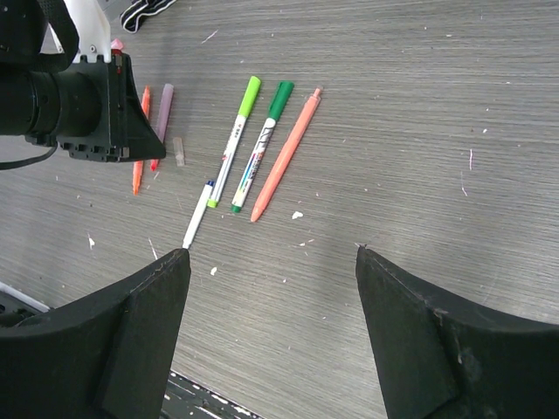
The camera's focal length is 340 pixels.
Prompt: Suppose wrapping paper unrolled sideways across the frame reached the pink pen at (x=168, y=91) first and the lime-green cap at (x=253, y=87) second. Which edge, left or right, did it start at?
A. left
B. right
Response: A. left

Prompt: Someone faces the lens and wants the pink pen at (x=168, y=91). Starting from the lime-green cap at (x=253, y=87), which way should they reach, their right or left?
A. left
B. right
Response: B. right

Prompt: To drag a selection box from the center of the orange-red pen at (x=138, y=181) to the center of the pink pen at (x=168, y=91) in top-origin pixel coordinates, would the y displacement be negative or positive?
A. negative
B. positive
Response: A. negative

